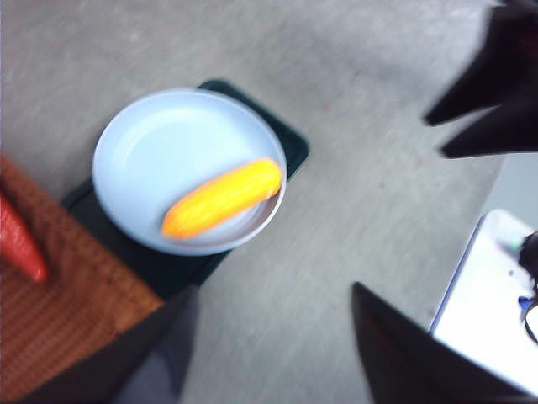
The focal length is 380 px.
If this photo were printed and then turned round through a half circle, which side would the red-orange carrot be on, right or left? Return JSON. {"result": "right"}
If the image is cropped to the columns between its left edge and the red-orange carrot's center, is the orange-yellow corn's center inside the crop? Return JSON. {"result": "no"}
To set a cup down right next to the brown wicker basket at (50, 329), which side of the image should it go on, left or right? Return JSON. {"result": "left"}
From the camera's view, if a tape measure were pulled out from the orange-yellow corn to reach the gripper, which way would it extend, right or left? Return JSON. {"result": "right"}
